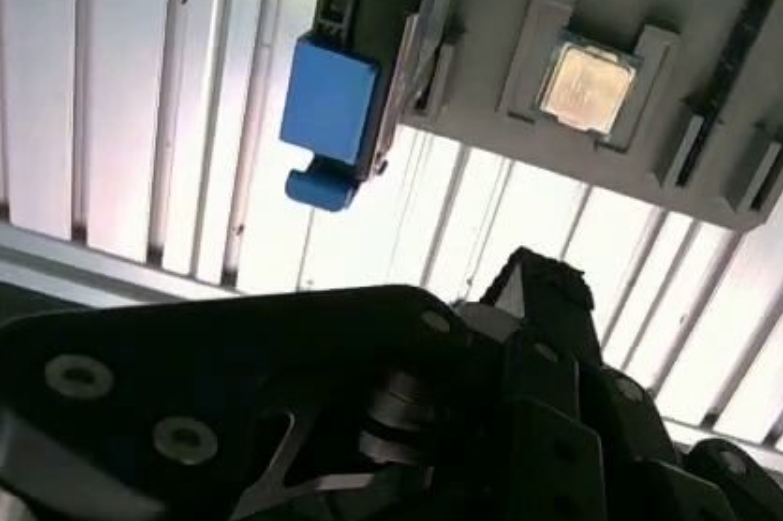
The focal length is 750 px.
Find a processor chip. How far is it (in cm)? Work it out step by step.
Pixel: (589, 83)
Opposite edges: (573, 128), (599, 49)
Span in pixels = √((599 − 573)² + (128 − 49)²) = 83 px
Real span ≈ 3.4 cm
Distance from the camera = focal length × real span ÷ span in pixels = 750 × 3.4 ÷ 83 = 30.7 cm
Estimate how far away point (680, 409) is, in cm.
42.8
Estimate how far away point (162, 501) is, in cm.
6.8
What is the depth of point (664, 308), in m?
0.394
